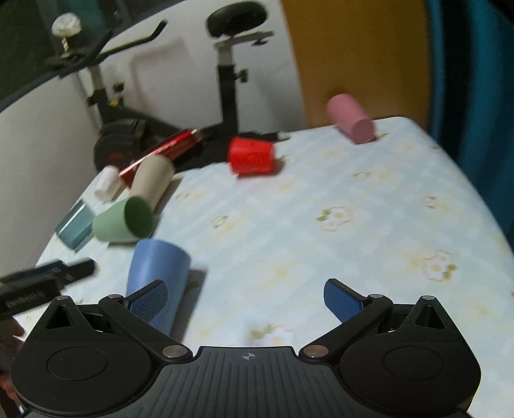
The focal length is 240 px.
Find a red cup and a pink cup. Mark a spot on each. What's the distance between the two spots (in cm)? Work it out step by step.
Red cup: pixel (252, 156), depth ≈ 35.4 cm
Pink cup: pixel (352, 119), depth ≈ 35.5 cm
Difference across the image ≈ 18.6 cm
Depth difference = 35.5 - 35.4 = 0.1 cm
Straight-line distance = sqrt(difference across the image^2 + depth difference^2) = sqrt(18.6^2 + 0.1^2) = 18.6 cm
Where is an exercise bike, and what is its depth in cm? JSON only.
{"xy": [225, 80], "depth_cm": 68.9}
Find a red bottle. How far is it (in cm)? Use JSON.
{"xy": [161, 150], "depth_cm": 44.4}
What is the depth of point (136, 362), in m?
0.048
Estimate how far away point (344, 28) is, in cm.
31.0
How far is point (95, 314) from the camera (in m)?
0.073
